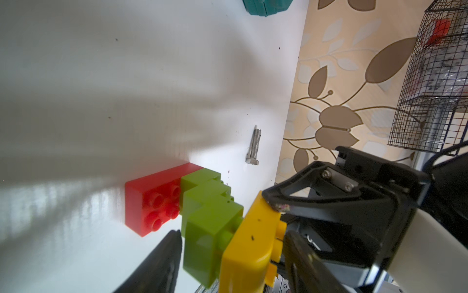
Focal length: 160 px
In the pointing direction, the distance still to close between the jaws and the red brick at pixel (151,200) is 16 mm.
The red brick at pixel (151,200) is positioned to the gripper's left.
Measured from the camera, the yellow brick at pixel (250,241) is 76 mm away.
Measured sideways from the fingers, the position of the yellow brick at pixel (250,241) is 8 mm right.
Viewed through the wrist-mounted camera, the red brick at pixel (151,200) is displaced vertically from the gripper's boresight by 12 mm up.
